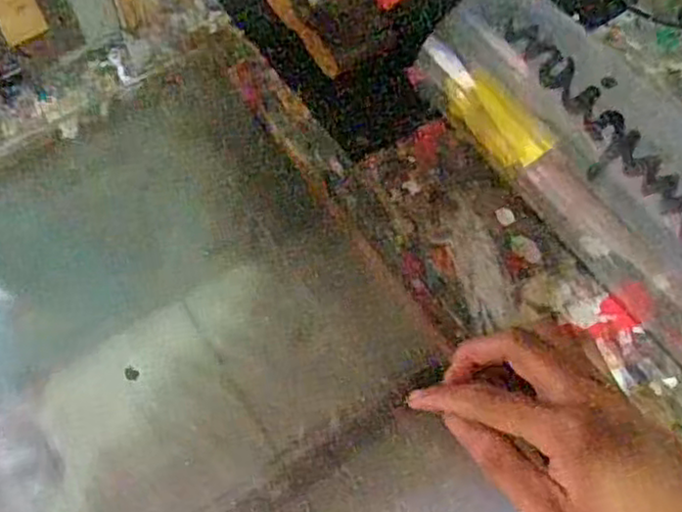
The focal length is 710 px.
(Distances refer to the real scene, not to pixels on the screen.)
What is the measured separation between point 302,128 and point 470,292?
0.155 m

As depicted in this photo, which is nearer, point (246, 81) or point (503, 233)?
point (503, 233)

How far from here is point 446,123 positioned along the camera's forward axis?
0.465 metres

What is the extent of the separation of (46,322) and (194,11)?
2.072 feet

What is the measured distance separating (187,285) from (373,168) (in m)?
0.656

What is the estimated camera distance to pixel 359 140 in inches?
18.24

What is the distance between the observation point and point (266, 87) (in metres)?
0.484

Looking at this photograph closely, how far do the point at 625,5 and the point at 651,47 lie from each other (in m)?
0.039

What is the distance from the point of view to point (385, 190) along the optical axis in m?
0.446

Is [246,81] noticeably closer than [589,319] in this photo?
No

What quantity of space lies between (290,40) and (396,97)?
8.3 cm

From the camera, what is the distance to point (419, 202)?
44.6 centimetres

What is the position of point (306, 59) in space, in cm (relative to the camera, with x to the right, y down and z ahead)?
(-2.4, -13.1, 48.0)

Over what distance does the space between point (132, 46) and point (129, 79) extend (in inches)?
1.07

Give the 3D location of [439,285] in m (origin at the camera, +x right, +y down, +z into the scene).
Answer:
(0.057, 0.018, 0.420)

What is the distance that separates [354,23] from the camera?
0.483m

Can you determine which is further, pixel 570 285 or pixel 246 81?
pixel 246 81

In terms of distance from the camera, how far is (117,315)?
102.5 centimetres

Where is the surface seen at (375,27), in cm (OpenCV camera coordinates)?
(2.2, -15.2, 48.4)

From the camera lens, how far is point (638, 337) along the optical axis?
1.343 feet

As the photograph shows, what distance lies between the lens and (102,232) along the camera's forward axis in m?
0.994
